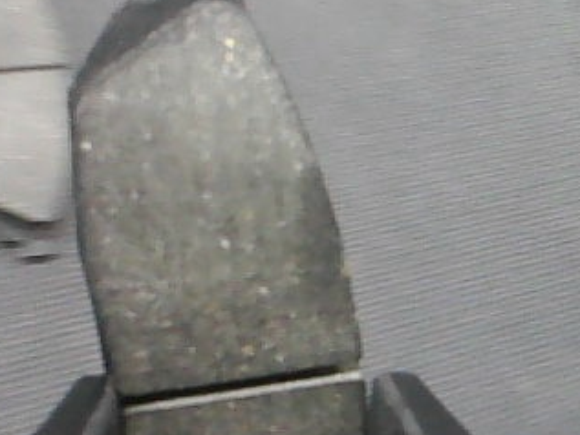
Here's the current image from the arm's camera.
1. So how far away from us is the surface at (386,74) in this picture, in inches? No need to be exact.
Around 14 in.
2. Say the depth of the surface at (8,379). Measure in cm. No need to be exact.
Close to 27 cm.
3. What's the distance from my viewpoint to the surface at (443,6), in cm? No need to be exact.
38 cm or so.
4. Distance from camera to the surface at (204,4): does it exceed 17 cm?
No.
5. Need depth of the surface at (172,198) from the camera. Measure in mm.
Estimated at 114 mm.
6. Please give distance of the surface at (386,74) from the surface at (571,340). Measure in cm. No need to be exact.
Close to 12 cm.
